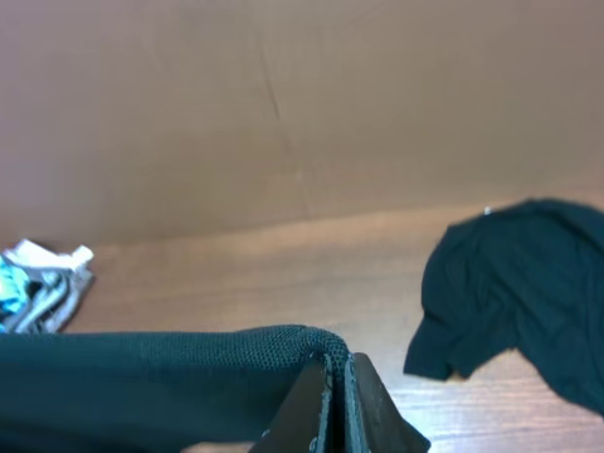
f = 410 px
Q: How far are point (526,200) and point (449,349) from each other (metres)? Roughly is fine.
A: approx 0.37 m
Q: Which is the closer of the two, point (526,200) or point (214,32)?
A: Going with point (214,32).
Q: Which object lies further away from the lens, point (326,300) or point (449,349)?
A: Point (326,300) is further.
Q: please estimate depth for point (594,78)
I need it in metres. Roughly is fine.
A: Approximately 0.60 m.
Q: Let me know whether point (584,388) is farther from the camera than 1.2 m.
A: nope
